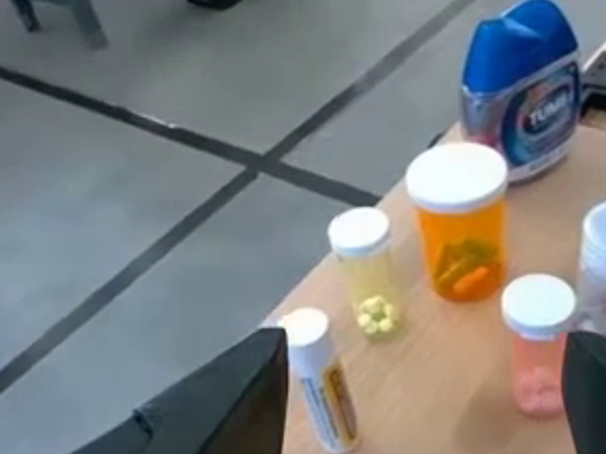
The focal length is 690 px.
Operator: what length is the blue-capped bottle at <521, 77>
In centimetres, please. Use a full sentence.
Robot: In real life, the blue-capped bottle at <521, 77> is about 9.4 cm long.
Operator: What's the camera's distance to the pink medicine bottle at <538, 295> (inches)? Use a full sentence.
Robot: The depth of the pink medicine bottle at <538, 295> is 10.1 in.
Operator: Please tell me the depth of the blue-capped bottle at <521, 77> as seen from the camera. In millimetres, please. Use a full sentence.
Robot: The blue-capped bottle at <521, 77> lies at roughly 356 mm from the camera.
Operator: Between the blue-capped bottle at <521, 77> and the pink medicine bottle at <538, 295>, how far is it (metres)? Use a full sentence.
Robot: The blue-capped bottle at <521, 77> lies at a distance from the pink medicine bottle at <538, 295> of about 0.145 m.
